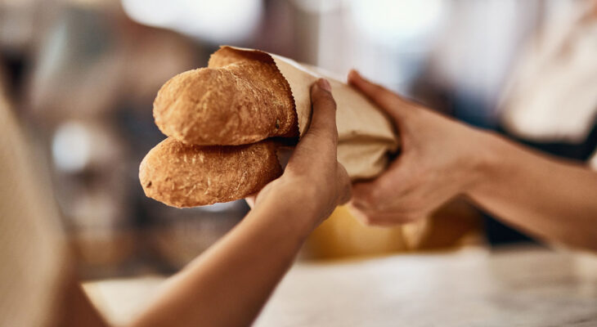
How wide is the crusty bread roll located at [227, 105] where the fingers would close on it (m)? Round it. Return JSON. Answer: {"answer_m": 0.06}
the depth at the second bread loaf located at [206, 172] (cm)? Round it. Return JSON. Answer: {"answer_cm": 42}
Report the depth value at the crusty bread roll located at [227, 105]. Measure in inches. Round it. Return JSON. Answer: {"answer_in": 15}
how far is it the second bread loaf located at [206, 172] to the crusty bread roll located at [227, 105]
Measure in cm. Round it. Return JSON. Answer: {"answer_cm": 6}
